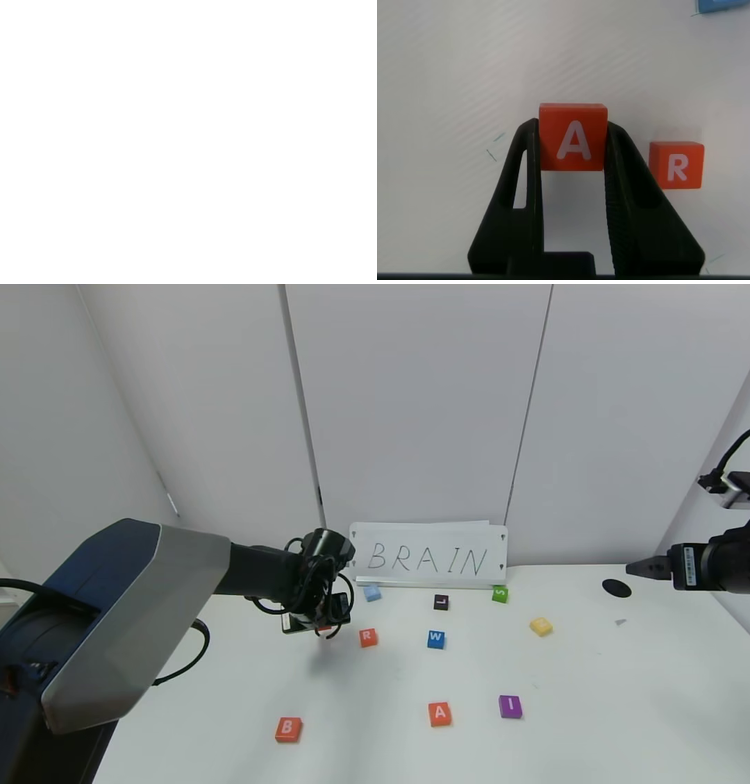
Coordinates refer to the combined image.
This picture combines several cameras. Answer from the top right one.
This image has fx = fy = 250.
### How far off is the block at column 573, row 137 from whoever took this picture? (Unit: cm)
11.3 centimetres.

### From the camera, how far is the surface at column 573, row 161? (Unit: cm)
11.6 centimetres.

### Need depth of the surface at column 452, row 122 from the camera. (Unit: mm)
162 millimetres.

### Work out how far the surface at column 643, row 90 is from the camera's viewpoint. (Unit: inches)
6.7 inches.

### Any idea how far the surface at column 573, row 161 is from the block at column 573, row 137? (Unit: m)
0.012 metres.

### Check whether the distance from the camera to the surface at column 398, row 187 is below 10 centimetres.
No.

